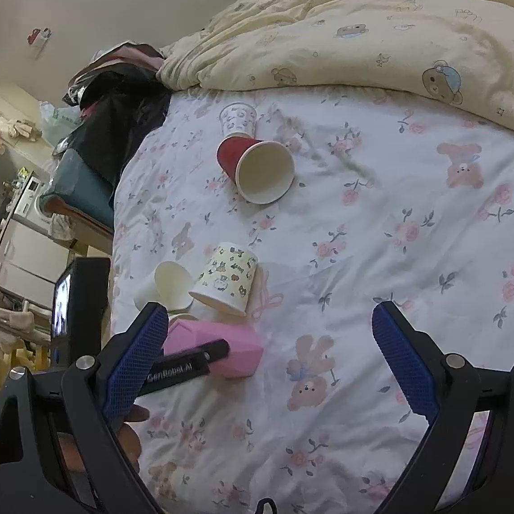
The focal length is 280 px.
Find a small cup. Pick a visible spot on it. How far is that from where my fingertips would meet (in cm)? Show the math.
Where the fingertips would meet: pixel (271, 305), depth: about 12.9 cm
Small cup: pixel (224, 282), depth: about 29.5 cm
Forward = object depth - fingertip depth = 29.5 - 12.9 = 16.6 cm
Right of the fingertips: about -5.0 cm
Down from the fingertips: about 2.1 cm
Distance = sqrt(forward^2 + right^2 + down^2) = sqrt(16.6^2 + (-5.0)^2 + 2.1^2) = 17.5 cm
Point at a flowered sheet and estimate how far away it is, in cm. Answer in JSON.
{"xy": [503, 243], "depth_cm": 18.2}
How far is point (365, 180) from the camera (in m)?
0.307
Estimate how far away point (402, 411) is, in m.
0.178
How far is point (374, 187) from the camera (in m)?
0.296
